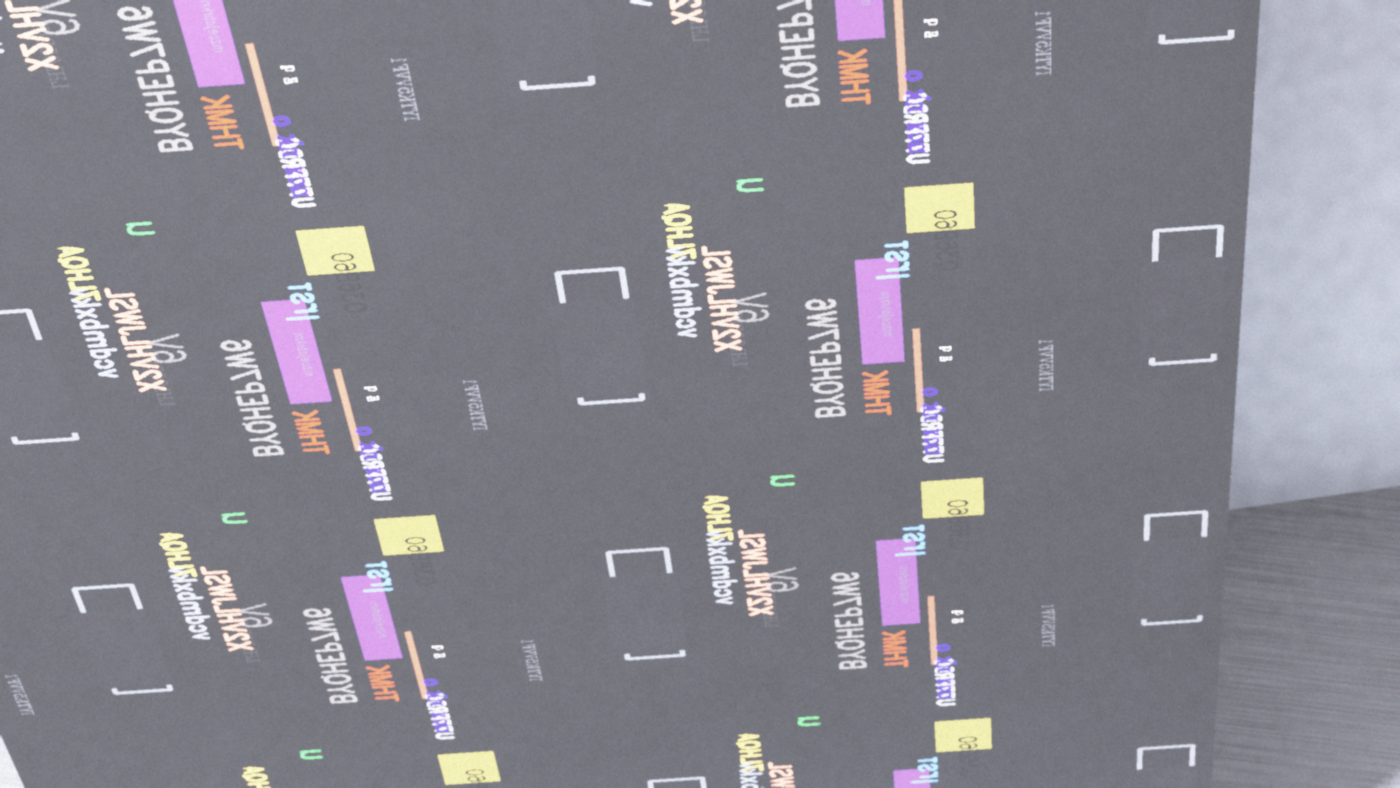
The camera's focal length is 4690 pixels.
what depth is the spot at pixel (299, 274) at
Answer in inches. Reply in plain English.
The depth at the spot at pixel (299, 274) is 23.4 in.
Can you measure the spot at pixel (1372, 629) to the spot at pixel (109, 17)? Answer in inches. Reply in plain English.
Measured point to point, the spot at pixel (1372, 629) and the spot at pixel (109, 17) are 13.3 in apart.
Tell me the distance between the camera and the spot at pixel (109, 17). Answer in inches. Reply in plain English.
Relative to the camera, the spot at pixel (109, 17) sits at a depth of 21.4 in.
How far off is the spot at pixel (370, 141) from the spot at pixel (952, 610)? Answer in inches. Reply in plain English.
The real-world distance between the spot at pixel (952, 610) and the spot at pixel (370, 141) is approximately 5.9 in.
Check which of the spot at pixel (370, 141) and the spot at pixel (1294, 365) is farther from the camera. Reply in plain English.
Ranking the spot at pixel (370, 141) and the spot at pixel (1294, 365) by depth, the farther comes out as the spot at pixel (1294, 365).
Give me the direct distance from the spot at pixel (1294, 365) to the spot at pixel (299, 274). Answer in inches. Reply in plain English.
The 3D distance between the spot at pixel (1294, 365) and the spot at pixel (299, 274) comes to 9.5 in.
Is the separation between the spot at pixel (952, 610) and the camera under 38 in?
yes
